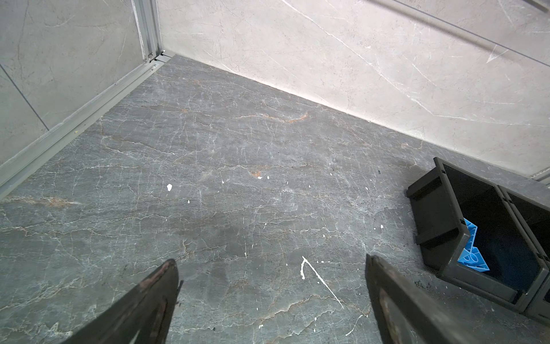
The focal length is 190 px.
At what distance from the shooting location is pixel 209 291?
207 mm

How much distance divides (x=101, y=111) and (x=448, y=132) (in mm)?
807

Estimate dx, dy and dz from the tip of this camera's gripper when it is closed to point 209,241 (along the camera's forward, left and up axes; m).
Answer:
(0.143, 0.079, -0.039)

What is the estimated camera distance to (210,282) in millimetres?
212

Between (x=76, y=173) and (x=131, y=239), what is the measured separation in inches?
4.55

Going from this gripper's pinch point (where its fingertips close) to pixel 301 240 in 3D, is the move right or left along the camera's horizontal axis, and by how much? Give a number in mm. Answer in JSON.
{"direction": "right", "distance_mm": 38}

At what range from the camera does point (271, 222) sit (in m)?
0.27

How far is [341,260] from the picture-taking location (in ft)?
0.87

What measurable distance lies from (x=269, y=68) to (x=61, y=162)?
424mm

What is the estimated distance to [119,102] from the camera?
0.33 m

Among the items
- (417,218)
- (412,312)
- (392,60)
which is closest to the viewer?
(412,312)

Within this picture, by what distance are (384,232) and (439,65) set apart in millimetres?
395

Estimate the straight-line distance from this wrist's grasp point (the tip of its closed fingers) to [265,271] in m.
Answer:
0.16

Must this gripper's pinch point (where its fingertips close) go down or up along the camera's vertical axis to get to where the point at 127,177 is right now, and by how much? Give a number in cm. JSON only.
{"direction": "up", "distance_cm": 3.3}

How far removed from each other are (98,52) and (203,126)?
0.25m

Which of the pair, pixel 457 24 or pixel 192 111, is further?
pixel 457 24

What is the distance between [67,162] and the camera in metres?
0.25

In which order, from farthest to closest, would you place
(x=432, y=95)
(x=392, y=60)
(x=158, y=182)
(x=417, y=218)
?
(x=432, y=95) > (x=392, y=60) > (x=417, y=218) > (x=158, y=182)

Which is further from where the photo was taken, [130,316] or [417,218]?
[417,218]

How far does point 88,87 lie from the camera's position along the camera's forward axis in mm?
366

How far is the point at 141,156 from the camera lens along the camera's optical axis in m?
0.28

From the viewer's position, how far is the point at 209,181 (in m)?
0.29

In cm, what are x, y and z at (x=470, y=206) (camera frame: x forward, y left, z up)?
(36.3, -37.1, -7.7)

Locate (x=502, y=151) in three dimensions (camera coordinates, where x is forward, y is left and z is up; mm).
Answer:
(563, -668, 31)

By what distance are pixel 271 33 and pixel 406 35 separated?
292 mm

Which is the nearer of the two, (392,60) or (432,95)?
(392,60)

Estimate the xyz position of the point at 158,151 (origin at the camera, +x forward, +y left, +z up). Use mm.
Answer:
(294, 178, 17)
